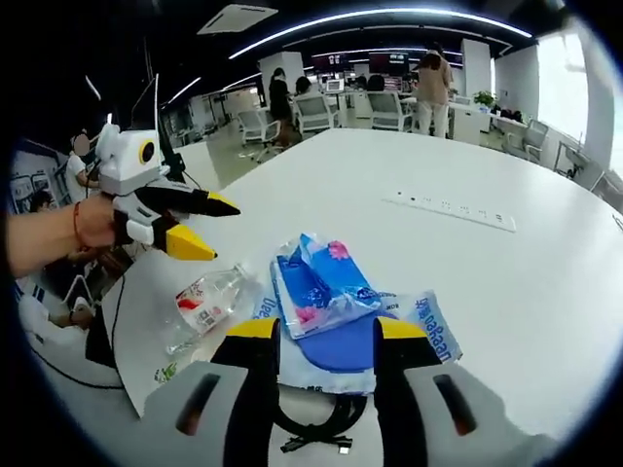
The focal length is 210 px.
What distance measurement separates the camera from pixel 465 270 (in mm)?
239

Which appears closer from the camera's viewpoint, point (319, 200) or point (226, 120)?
point (319, 200)

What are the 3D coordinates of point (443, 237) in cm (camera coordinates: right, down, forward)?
(19.9, 1.8, 29.7)

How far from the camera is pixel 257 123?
2706mm

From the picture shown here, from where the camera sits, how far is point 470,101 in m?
2.54

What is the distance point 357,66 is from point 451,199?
3.70m

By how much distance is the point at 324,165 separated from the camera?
0.59 metres

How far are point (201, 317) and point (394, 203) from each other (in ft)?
1.25

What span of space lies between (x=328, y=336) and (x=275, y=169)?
1.785 ft

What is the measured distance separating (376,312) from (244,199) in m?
0.42

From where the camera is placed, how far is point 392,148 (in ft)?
2.15

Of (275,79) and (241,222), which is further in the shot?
(275,79)

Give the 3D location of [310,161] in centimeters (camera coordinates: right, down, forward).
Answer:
(-4.0, -20.8, 63.0)

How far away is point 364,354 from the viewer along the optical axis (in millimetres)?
163

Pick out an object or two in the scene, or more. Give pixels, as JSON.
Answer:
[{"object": "black rubbery cable", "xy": [316, 422]}]

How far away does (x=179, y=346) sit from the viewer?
195 millimetres

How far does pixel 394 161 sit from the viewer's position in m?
0.56

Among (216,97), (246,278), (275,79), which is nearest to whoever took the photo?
(246,278)
